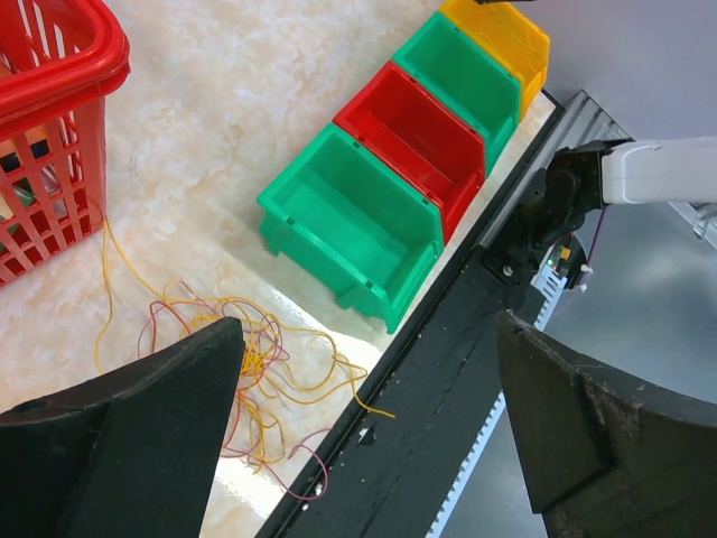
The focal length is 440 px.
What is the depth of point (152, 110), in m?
0.451
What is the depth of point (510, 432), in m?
0.484
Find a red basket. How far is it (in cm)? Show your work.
Position in the image: (394, 117)
Endpoints: (367, 85), (472, 200)
Size in the image = √((472 - 367)² + (200 - 85)²) = 156 px
Actual size ≈ 18.1 cm
Distance = focal length × actual size / size in the image = 440 × 18.1 / 156 = 51.1 cm
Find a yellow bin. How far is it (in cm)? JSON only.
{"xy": [506, 34], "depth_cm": 62.7}
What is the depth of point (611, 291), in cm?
60.8
